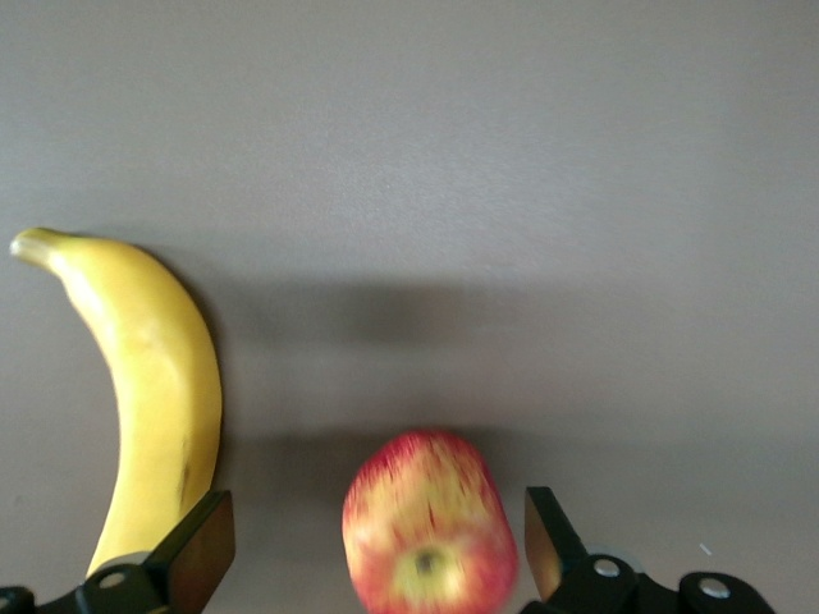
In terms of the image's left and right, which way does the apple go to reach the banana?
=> left
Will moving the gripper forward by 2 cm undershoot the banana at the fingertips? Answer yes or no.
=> yes
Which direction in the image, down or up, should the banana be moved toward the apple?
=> down
